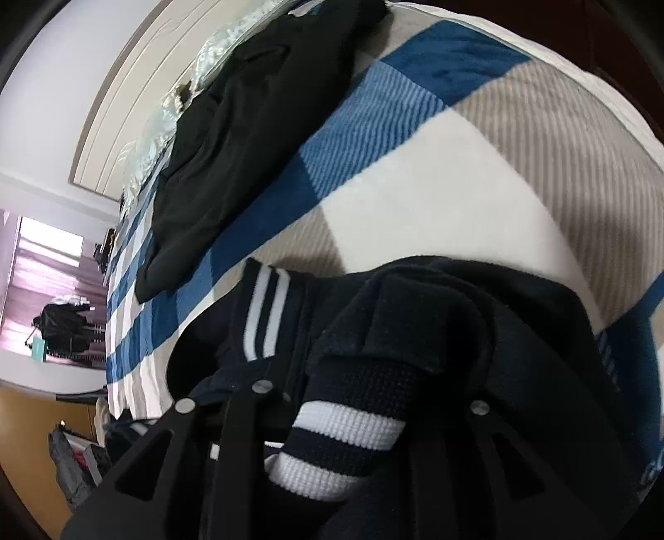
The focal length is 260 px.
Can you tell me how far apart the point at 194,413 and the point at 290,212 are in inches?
6.89

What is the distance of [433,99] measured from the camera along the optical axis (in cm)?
14.3

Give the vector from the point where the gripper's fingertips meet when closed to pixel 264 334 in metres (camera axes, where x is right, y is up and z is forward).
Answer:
(-0.037, 0.007, 0.000)

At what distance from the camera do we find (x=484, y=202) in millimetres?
117

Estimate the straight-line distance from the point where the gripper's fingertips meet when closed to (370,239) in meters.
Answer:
0.071

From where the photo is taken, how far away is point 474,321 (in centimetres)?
8.8

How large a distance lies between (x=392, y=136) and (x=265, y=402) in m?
0.180

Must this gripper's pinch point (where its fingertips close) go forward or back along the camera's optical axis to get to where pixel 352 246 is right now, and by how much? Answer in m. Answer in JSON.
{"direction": "forward", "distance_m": 0.036}

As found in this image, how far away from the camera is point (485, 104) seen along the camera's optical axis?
116 millimetres

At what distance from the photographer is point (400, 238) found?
146 mm

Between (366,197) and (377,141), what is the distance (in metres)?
0.048

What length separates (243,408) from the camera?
0.226ft

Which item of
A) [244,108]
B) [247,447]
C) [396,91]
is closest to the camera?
[247,447]

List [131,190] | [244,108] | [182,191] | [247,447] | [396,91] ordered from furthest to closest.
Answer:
1. [131,190]
2. [182,191]
3. [244,108]
4. [396,91]
5. [247,447]

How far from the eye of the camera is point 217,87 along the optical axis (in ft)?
1.173

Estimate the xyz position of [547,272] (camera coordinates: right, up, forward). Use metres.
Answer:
(0.103, 0.002, 0.091)

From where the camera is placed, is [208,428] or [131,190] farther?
[131,190]

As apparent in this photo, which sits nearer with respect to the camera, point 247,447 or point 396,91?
point 247,447

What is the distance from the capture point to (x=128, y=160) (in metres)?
1.050

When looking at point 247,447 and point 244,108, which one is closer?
point 247,447

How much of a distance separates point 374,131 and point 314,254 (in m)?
0.106

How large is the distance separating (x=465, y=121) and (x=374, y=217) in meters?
0.092

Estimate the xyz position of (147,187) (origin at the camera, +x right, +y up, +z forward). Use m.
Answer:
(-0.849, 0.410, 0.883)

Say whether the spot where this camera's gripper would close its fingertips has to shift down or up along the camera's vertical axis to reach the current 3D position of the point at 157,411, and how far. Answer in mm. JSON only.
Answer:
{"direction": "down", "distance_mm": 199}

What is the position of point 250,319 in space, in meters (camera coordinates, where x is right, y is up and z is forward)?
(-0.045, -0.022, 0.132)

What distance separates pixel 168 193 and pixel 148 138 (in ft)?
3.439

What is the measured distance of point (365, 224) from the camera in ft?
0.532
